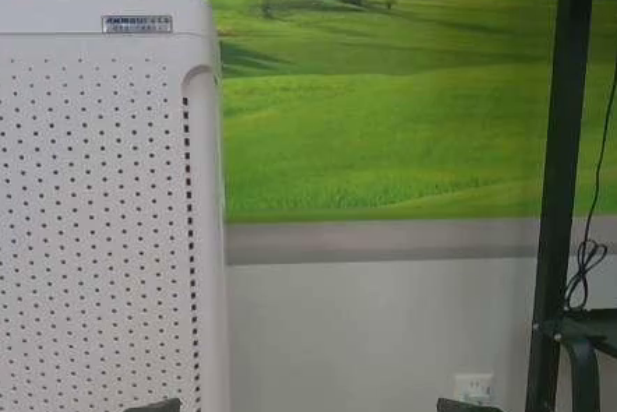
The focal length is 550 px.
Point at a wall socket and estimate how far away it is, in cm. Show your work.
Pixel: (472, 387)
Edges: (454, 388), (492, 388)
Apparent span = 492 - 454 = 38 px
True span ≈ 8.2 cm
Distance from the camera = focal length × true span / apparent span = 550 × 8.2 / 38 = 118.7 cm
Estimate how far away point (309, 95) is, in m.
1.055
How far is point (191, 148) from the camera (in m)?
0.576
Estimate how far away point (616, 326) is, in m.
1.017
